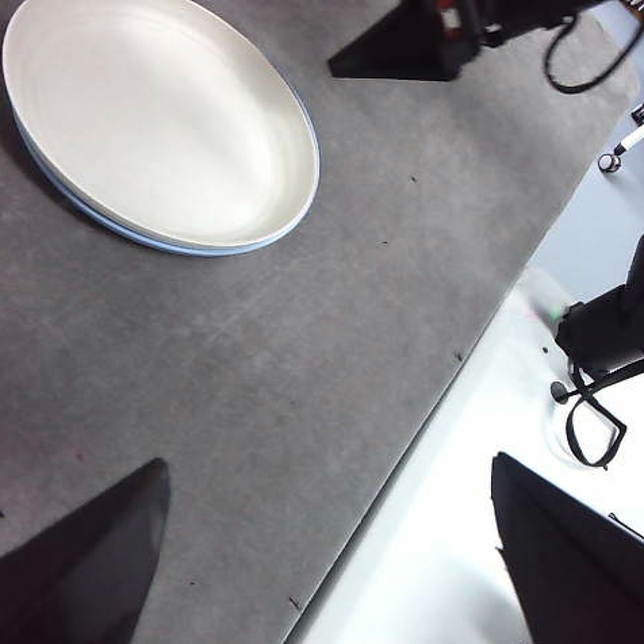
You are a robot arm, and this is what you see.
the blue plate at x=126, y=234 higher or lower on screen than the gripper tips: higher
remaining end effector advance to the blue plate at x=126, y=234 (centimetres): 25.6
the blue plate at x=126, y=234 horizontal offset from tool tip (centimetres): 12.3 left
